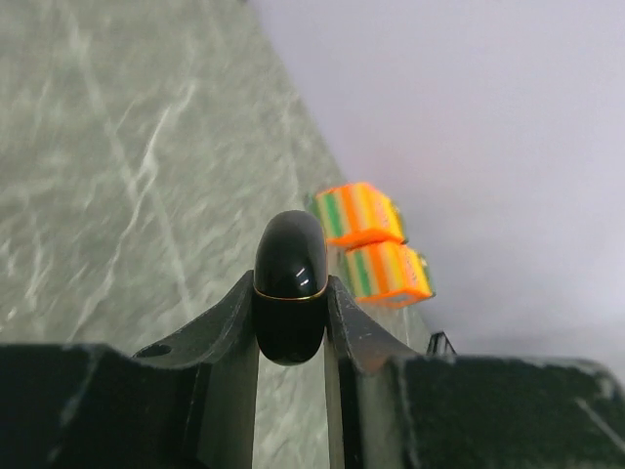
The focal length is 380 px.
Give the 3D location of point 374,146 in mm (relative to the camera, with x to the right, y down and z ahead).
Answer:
(111, -159, 669)

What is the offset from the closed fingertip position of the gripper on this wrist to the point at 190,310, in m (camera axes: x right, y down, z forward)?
(-0.092, 0.042, 0.160)

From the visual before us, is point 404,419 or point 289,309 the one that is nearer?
point 404,419

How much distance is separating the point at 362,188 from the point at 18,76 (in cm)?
38.6

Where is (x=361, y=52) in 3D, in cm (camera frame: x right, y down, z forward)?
(8.3, -30.3, 62.4)

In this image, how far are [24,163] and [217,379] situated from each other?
0.26m

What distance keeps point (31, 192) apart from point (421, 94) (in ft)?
1.80

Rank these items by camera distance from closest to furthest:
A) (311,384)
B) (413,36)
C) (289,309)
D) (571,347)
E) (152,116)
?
(289,309)
(152,116)
(311,384)
(413,36)
(571,347)

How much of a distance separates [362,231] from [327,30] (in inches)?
14.15

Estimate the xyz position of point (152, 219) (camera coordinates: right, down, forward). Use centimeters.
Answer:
(-13.1, -1.5, 31.4)

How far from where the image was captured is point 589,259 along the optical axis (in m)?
0.60

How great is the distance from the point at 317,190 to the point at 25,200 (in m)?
0.38

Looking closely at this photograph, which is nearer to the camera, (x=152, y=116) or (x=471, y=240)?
(x=152, y=116)

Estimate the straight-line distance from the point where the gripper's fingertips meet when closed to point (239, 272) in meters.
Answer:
0.23

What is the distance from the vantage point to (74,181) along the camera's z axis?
27.3 centimetres

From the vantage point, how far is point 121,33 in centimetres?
36.8

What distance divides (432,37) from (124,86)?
17.87 inches

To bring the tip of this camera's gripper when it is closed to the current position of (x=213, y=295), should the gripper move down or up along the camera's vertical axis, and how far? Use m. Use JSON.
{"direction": "down", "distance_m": 0.034}

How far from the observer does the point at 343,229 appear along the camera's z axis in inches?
20.44

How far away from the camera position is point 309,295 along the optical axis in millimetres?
114

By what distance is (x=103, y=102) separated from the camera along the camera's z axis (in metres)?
0.32

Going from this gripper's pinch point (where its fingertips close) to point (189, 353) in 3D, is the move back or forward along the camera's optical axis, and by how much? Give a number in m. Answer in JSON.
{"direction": "back", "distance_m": 0.076}

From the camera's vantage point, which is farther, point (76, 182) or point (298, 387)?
point (298, 387)

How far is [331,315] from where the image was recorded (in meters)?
0.10

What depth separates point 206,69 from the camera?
1.513ft

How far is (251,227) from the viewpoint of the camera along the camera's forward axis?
16.23 inches

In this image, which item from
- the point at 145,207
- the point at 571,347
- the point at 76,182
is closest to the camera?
the point at 76,182
